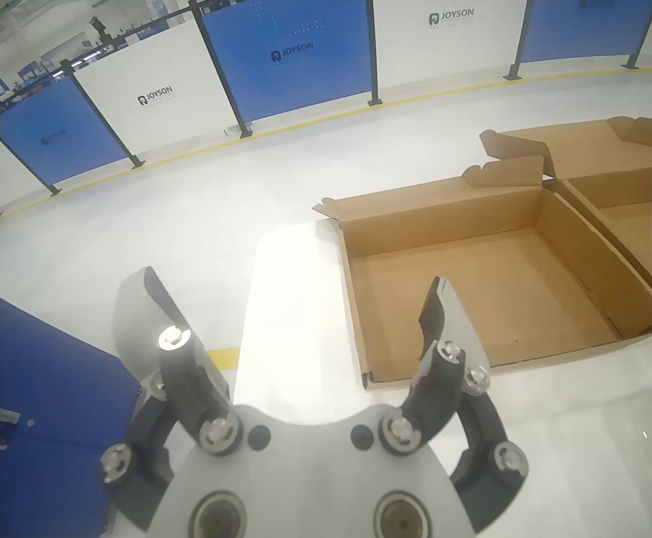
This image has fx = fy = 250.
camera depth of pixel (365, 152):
2067 mm.
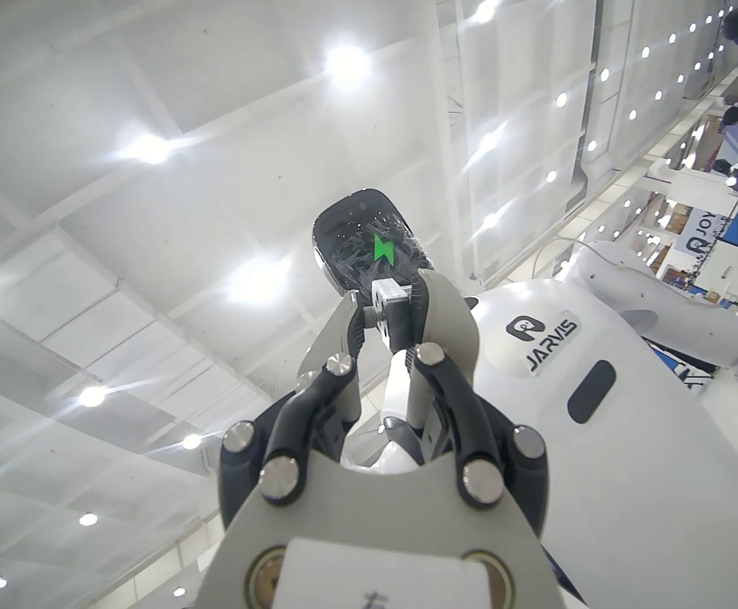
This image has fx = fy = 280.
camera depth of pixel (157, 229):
2893 mm.
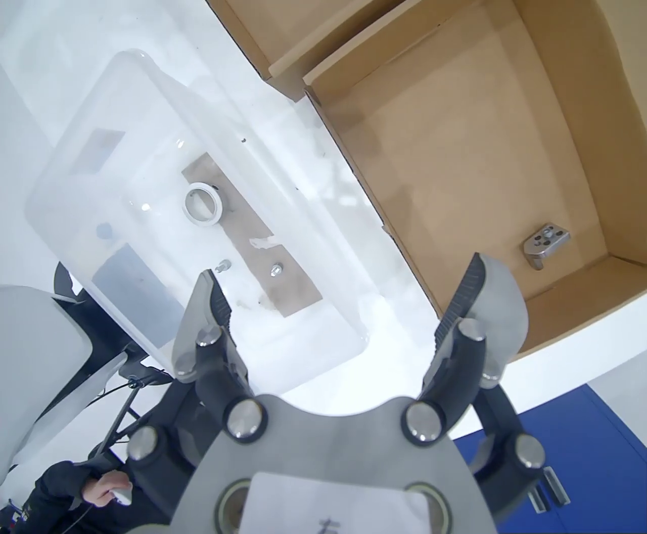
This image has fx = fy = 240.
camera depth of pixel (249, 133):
255 mm.
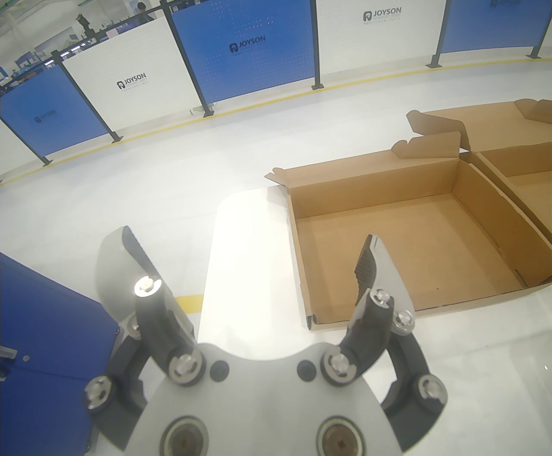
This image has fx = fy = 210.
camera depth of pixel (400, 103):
2048 mm.
